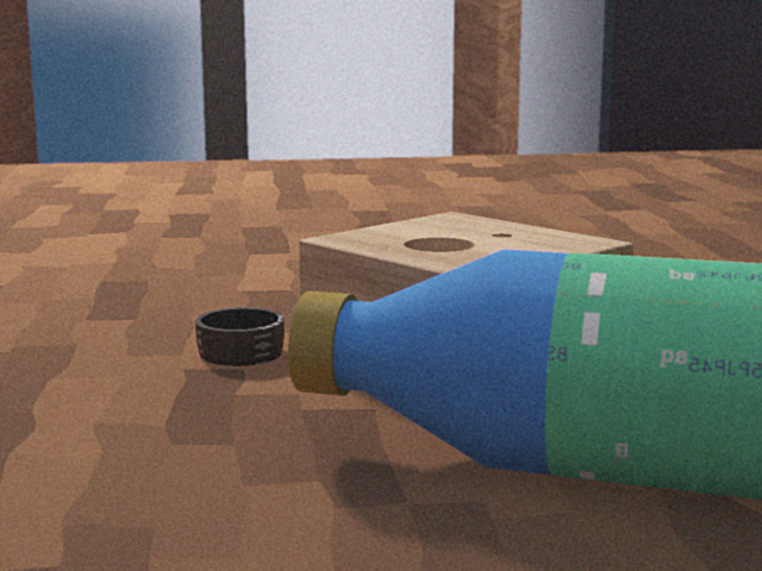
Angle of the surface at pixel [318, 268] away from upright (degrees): 0
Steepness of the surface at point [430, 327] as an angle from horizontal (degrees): 60
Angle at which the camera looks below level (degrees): 14
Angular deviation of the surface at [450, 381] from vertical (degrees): 2
